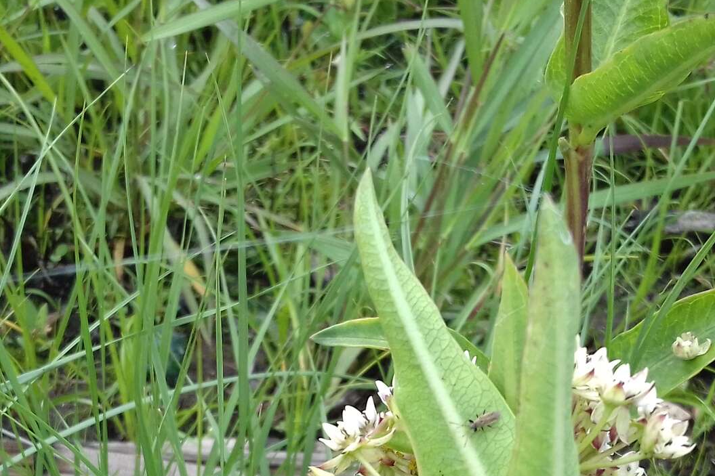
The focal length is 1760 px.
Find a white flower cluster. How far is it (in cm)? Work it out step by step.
Position in the image: (596, 428)
Endpoints: (312, 470), (684, 417)
Apparent size = sqrt((684 - 312)^2 + (470 - 417)^2) = 376 px
Actual size: about 11.5 cm
Depth = focal length * actual size / apparent size = 1760 * 11.5 / 376 = 53.8 cm
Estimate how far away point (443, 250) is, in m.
0.918
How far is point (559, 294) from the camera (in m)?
0.418
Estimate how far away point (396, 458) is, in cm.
56.2
